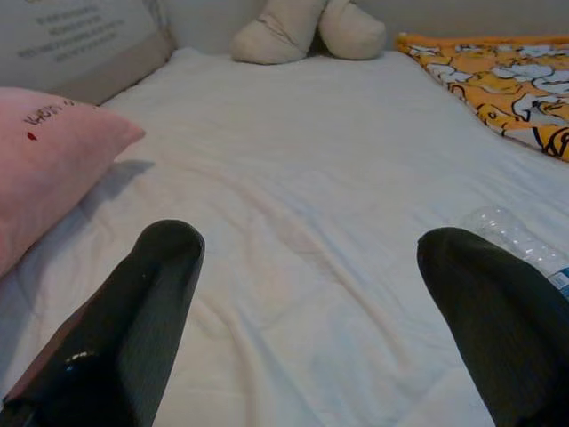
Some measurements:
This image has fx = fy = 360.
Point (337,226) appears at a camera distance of 0.427 metres.
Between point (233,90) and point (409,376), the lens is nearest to point (409,376).
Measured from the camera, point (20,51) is 0.597 metres away.
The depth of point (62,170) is 0.382 metres.
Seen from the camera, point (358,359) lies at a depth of 0.295 metres.
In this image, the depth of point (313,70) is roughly 0.976 metres.
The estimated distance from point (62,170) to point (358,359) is 0.350 metres.
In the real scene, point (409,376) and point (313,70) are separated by 0.862 metres, point to point.
